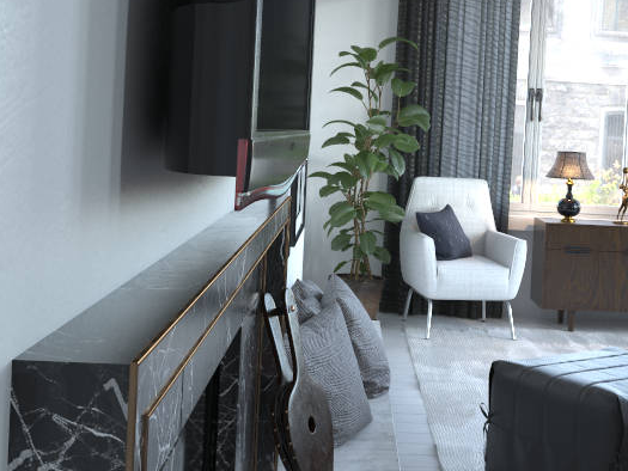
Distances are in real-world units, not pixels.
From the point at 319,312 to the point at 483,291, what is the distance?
232 cm

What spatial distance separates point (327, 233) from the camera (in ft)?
20.8

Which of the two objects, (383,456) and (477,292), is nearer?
(383,456)

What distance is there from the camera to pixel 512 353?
5236mm

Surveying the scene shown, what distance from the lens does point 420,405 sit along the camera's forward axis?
422 centimetres

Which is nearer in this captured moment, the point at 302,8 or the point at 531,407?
the point at 302,8

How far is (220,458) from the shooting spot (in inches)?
75.1

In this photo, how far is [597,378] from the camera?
3.12 meters

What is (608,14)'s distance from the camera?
6.17 metres

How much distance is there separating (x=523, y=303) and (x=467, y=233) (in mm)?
653

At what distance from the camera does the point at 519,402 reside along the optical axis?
3.22 metres

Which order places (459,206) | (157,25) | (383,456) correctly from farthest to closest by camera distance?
1. (459,206)
2. (383,456)
3. (157,25)

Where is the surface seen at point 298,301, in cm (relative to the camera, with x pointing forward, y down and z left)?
(339, 21, 5)

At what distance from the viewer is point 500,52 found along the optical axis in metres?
6.06

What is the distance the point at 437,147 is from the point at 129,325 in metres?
5.41

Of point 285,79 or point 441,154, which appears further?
point 441,154

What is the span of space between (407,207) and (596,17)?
164 cm

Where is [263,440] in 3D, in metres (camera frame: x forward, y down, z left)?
(2.35, 0.44, 0.11)

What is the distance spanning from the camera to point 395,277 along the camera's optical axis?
625 centimetres

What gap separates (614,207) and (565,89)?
0.77 meters

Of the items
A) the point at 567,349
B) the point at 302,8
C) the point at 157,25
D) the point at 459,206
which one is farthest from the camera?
the point at 459,206

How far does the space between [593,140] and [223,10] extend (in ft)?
18.4

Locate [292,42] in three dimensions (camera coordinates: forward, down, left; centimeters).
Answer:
(150, -27, 3)
